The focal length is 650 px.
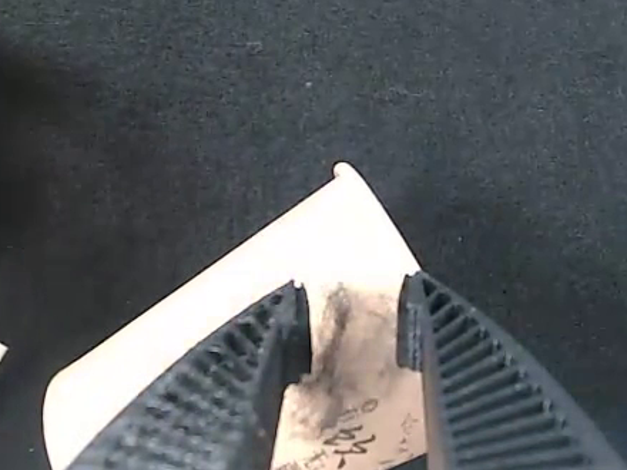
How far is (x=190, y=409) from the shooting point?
10.0 cm

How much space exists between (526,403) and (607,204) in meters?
0.12

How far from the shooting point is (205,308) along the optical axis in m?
0.16

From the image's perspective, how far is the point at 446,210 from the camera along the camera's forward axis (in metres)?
0.20

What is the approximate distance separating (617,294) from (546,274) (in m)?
0.02

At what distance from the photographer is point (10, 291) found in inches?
8.48

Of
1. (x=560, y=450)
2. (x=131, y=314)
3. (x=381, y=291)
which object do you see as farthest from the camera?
(x=131, y=314)

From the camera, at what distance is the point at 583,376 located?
178 millimetres

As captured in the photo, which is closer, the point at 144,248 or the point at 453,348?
the point at 453,348

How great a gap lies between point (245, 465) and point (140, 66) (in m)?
0.18

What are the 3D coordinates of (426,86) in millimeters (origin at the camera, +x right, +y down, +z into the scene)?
(39, -51, 218)

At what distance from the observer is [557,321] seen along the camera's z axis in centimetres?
18.4

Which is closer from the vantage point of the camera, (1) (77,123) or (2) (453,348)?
(2) (453,348)

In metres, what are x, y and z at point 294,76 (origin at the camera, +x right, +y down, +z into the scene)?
(-0.007, -0.056, 0.227)

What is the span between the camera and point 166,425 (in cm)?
9.7

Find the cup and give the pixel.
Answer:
(180, 348)

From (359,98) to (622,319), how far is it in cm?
10.9

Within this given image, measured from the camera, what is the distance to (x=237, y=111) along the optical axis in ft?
0.74
